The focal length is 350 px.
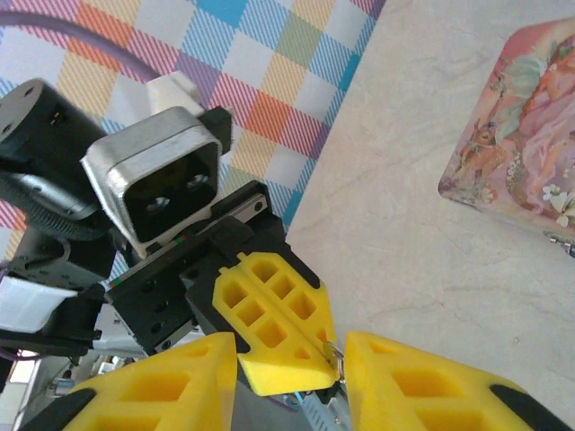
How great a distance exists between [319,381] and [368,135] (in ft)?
1.85

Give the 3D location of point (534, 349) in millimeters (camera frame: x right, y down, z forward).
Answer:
(234, 124, 326)

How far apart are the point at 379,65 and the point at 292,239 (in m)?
0.39

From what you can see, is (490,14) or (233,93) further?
(233,93)

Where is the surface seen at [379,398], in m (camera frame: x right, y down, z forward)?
(0.017, 0.031, 0.061)

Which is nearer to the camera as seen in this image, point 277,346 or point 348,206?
point 277,346

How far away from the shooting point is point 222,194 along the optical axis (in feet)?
2.62

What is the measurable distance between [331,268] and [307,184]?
233 millimetres

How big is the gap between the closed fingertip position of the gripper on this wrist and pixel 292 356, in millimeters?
51

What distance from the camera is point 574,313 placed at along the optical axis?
0.31 metres

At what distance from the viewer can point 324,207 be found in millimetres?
700

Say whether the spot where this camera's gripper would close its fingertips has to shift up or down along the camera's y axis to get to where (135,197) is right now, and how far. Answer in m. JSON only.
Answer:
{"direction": "up", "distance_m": 0.042}

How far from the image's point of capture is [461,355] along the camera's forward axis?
0.38 meters

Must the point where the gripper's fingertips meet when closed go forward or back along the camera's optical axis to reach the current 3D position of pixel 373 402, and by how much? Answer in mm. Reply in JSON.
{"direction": "back", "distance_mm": 29}

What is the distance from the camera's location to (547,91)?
0.30 m

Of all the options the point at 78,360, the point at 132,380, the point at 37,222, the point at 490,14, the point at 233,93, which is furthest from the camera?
the point at 78,360

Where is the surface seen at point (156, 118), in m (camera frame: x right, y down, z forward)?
(-0.045, -0.035, 0.125)

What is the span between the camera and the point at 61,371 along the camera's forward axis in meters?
0.90

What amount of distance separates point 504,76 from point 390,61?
353 mm

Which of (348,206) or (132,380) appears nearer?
(132,380)

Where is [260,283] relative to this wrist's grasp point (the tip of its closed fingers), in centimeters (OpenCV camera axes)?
(-1.1, -0.6, 6.4)

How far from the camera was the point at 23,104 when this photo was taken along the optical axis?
0.18 metres

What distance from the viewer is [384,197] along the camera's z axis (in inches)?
22.17

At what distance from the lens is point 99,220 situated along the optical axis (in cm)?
22.8

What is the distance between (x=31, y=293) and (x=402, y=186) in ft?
1.56

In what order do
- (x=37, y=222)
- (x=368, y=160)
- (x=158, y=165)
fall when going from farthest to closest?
(x=368, y=160)
(x=37, y=222)
(x=158, y=165)

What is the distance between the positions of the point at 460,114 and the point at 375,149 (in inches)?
6.27
